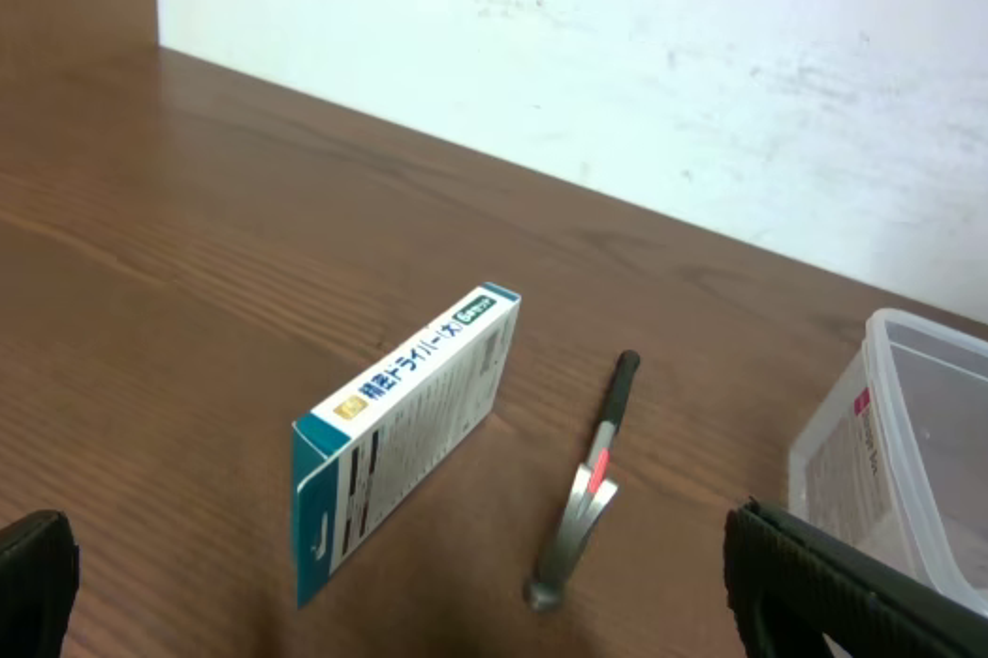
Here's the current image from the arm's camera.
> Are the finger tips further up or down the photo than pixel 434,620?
Up.
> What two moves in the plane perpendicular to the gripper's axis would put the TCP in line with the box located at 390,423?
Left by 0.011 metres / down by 0.062 metres.
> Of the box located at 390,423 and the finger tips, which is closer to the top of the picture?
The box located at 390,423.
